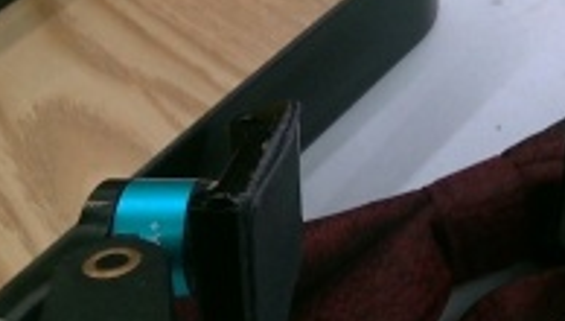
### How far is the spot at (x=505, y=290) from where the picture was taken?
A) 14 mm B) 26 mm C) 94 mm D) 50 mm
C

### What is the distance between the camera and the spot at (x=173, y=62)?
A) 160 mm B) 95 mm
A

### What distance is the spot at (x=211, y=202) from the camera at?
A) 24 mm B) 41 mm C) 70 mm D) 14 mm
C

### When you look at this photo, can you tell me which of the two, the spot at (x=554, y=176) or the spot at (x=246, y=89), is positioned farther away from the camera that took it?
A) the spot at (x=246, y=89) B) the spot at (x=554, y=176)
A

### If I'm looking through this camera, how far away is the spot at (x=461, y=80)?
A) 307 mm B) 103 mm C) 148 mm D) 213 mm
C

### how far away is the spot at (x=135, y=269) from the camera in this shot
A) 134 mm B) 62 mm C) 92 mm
B

